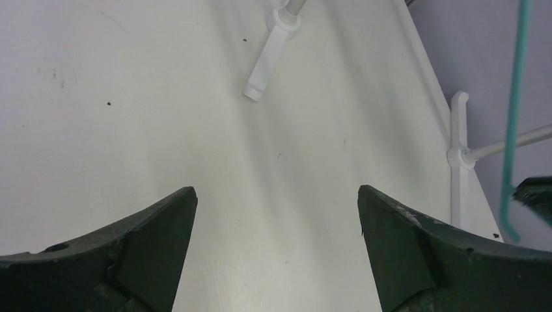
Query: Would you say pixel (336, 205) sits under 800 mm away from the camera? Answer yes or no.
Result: Yes.
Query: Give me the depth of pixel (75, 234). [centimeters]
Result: 30.5
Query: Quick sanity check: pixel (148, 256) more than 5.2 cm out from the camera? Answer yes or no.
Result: Yes.
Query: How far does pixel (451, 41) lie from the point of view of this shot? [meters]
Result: 0.706
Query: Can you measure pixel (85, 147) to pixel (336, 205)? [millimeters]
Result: 363
